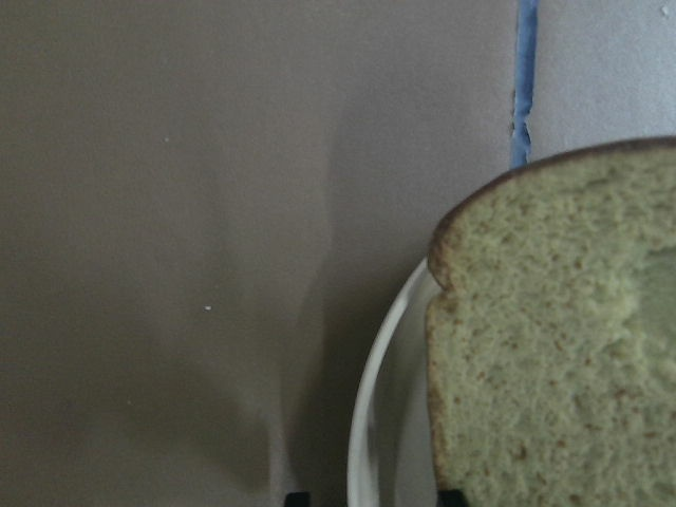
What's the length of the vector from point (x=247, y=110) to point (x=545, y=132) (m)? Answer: 0.124 m
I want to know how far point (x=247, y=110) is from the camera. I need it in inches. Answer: 6.3 in
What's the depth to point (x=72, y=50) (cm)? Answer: 14.2 cm
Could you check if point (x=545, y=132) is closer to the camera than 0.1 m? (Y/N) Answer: N
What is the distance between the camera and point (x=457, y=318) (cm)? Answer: 13.4 cm
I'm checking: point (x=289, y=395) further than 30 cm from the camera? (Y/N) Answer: N
